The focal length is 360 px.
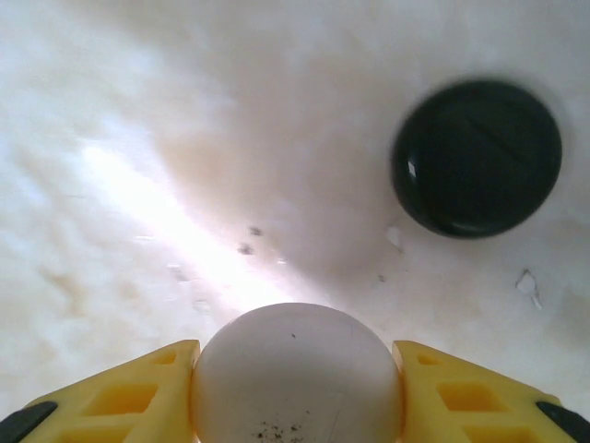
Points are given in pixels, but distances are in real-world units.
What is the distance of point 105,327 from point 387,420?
13.6 cm

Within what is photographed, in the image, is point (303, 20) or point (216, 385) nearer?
point (216, 385)

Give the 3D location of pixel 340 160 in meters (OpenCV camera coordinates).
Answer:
(0.016, -0.023, 0.128)

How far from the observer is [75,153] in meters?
0.138

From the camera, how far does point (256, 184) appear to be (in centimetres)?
13.4

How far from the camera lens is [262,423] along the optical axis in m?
0.068

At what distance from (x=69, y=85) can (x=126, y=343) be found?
0.349 feet

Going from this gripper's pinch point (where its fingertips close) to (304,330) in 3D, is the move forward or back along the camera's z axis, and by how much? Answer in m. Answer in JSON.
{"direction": "back", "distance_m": 0.019}

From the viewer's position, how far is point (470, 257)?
131 millimetres

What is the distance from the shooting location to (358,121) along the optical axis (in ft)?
0.409

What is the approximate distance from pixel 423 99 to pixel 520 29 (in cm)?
3.5

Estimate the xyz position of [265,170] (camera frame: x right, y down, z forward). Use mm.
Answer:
(-11, -20, 132)

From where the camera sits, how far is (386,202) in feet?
0.427

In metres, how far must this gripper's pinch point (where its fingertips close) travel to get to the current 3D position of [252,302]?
0.055

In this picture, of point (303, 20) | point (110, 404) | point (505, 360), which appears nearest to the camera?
point (110, 404)

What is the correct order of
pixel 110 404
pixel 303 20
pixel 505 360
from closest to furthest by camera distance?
pixel 110 404 < pixel 303 20 < pixel 505 360

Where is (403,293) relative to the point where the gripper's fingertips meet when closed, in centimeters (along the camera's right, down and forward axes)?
(4.0, -1.0, 4.4)

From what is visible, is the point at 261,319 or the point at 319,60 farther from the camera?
the point at 319,60

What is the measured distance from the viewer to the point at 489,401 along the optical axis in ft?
0.210

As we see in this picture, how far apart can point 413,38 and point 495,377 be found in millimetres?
101

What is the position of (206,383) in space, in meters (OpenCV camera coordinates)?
(-0.018, 0.031, 0.071)

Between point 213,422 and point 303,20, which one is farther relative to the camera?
point 303,20

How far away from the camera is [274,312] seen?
0.263 feet

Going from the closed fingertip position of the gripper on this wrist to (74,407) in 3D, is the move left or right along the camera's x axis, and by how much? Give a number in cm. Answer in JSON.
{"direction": "left", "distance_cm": 3.9}

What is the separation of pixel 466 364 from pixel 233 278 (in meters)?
0.091

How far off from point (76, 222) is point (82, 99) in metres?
0.048

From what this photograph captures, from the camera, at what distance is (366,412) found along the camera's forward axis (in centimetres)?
7.1
